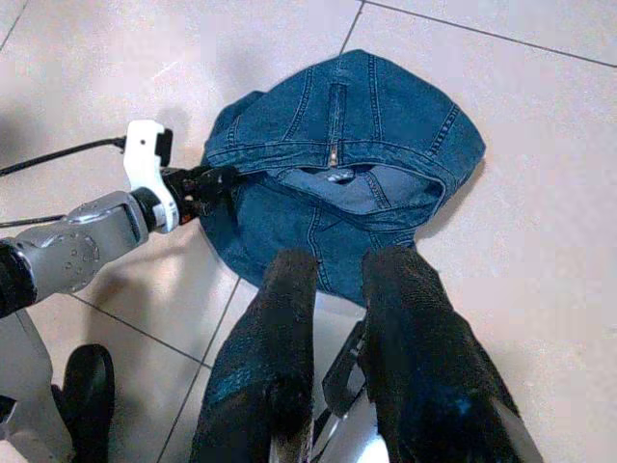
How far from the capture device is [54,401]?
44.5 centimetres

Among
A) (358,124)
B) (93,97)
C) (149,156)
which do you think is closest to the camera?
(149,156)

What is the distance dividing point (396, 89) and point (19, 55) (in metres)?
0.632

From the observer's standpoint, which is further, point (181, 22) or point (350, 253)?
point (181, 22)

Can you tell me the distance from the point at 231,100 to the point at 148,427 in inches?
18.50

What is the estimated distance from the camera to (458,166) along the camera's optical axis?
17.74 inches

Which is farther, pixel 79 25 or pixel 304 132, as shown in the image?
pixel 79 25

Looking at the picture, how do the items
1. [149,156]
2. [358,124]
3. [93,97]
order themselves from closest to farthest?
[149,156] < [358,124] < [93,97]

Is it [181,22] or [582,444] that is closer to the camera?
[582,444]

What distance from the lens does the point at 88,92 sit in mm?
619

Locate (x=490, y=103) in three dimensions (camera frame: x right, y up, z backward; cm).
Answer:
(24.7, 17.1, -53.6)

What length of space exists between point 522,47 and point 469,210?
24.8cm

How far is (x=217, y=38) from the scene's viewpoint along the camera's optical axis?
605 millimetres

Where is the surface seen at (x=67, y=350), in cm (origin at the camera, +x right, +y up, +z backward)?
(-34.1, -17.1, -54.2)

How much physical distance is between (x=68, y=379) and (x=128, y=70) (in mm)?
465

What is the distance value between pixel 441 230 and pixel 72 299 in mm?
523

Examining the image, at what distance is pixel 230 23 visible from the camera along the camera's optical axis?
607mm

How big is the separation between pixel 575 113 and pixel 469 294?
284 mm

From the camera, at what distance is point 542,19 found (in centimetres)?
55.0

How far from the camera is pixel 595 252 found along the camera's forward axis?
497 millimetres

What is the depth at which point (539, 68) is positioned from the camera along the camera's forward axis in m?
0.539

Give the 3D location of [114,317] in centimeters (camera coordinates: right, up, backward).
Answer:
(-27.5, -12.6, -54.3)

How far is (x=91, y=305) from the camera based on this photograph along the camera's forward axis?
1.809 feet
